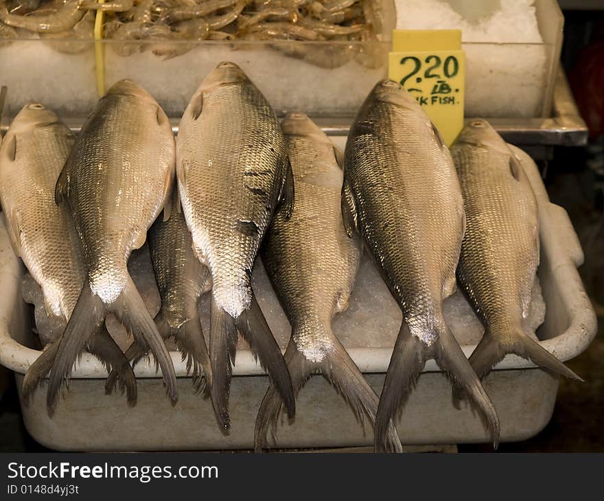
Question: Work out how far the price sign seen at (x=432, y=73) is from the camera's viewpoint. Tell me briefly.
Answer: 1.38 metres or so.

Question: What's the z-distance of the point at (x=161, y=125) from the camera? Answer in a sentence.
Answer: Its depth is about 1.28 metres.

Question: I'd like to know the distance between the price sign seen at (x=432, y=73) and the point at (x=475, y=377). Tell me briefly.
Answer: Roughly 0.42 metres.

Question: How much more depth does the point at (x=307, y=53) have than the point at (x=475, y=377)? Tell me briefly.
Answer: 0.33 metres more distance.

Question: Find the distance between the point at (x=395, y=154) and the camera. Tell me briefly.
Answer: Somewhere near 1.25 metres.

